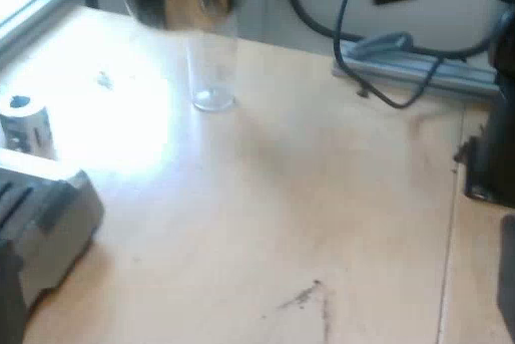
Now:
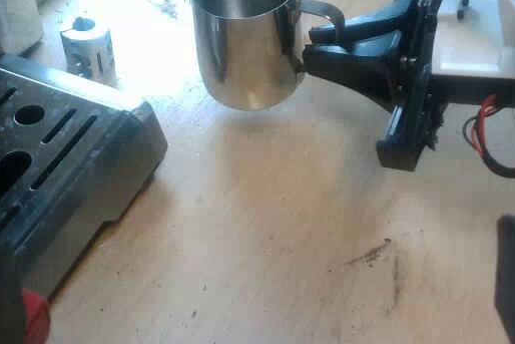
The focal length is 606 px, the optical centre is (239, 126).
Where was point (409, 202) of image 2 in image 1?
[334, 245]
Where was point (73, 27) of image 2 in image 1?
[10, 105]
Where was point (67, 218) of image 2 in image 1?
hidden
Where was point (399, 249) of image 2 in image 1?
[327, 289]
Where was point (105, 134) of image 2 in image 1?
[41, 204]
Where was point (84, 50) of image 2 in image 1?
[21, 126]
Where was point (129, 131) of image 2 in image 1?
[66, 199]
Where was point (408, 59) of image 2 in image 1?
moved
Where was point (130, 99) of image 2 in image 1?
[66, 170]
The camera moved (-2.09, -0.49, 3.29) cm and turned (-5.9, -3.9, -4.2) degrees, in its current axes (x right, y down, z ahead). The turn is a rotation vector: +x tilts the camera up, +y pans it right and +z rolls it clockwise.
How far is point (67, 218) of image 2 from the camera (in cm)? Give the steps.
Same point in image 1: hidden, so can't triangulate
Depth by eye ≈ 34.9 cm
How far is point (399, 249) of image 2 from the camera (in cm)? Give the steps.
Same point in image 1: (327, 289)
Lens distortion: small
Without the rotation = (327, 289) rotated by (5.9, 3.9, 4.2) degrees = (357, 233)
Shift in x = 357 − 399 = -42 px
Pixels from centre = 357 − 239 = 118 px
Depth = (focal length × move right − pixels from centre × move ahead) ÷ shift = (606 × (-2.09) − 118 × 3.29) ÷ (-42) = (-1266.54 − 388.22) ÷ (-42) = -1654.76 ÷ (-42) = 39.4 cm
